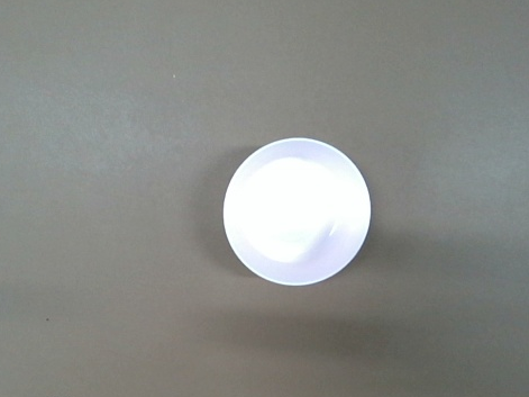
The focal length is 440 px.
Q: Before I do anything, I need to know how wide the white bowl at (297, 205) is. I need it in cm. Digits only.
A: 12
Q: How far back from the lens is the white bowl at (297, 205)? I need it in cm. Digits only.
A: 40
